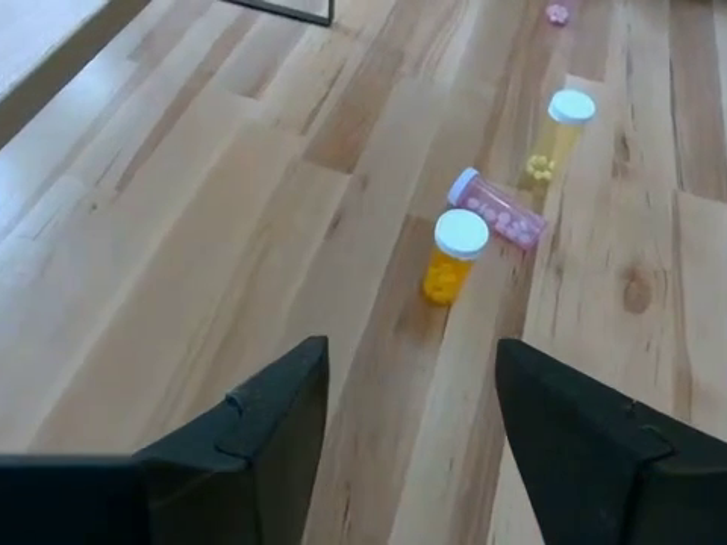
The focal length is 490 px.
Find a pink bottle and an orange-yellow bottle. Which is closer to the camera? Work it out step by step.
Pink bottle: pixel (511, 218), depth ≈ 32.0 cm
Orange-yellow bottle: pixel (459, 227), depth ≈ 24.9 cm
Comparison: 24.9 < 32.0
Closer to the camera: orange-yellow bottle
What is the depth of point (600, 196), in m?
0.35
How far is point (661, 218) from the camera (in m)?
0.35
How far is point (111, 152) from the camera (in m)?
0.34
